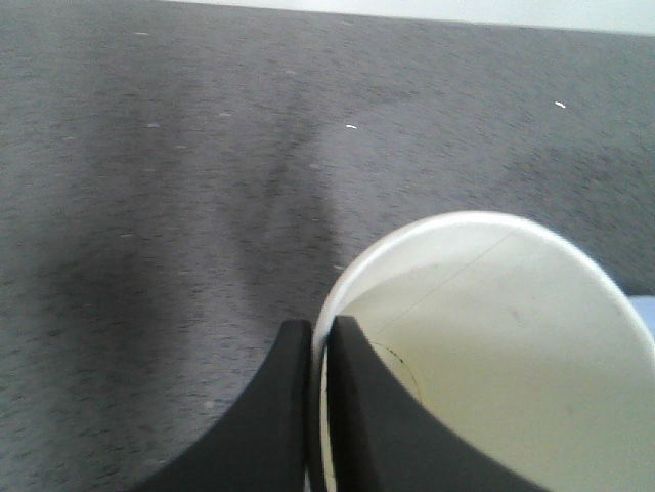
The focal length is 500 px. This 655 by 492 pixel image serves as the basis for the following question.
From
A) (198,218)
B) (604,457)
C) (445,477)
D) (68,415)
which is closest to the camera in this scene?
(445,477)

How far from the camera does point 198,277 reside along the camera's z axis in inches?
12.88

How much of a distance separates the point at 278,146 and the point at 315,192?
0.045 meters

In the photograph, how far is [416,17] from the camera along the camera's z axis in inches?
18.03

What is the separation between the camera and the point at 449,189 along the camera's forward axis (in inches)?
15.49

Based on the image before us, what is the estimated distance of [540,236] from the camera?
12.9cm

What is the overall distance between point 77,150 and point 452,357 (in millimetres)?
290

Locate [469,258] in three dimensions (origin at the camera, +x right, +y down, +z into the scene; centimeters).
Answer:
(4.2, 0.9, 14.0)

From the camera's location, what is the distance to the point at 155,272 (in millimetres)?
323

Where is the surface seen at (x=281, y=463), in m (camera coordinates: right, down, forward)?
(-0.005, 0.030, 0.064)

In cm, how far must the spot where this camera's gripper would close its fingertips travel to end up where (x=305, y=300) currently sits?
21.7

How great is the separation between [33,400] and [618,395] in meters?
0.283

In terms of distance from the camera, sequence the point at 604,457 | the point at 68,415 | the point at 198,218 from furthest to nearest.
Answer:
the point at 198,218 → the point at 68,415 → the point at 604,457

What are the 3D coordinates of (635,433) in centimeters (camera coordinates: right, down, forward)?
(7.7, 5.0, 12.4)

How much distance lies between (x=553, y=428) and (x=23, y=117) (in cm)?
36.0

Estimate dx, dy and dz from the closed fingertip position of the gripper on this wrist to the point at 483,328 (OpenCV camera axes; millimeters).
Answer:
(50, 1, 34)

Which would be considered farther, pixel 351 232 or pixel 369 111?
pixel 369 111

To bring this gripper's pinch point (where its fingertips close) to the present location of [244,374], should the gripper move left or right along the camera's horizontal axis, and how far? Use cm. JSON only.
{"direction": "left", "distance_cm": 4.5}

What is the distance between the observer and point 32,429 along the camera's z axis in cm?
27.4

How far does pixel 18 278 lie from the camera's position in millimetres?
305

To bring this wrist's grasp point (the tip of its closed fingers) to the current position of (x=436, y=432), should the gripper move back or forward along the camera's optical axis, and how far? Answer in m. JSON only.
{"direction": "back", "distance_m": 0.048}

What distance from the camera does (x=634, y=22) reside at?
0.497 meters

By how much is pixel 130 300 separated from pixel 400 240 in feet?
0.786

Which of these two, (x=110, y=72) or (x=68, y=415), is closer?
(x=68, y=415)

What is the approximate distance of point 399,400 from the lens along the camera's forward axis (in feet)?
0.266

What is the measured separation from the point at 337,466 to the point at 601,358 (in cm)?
7.9

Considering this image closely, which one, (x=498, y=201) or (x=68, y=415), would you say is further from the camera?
(x=498, y=201)
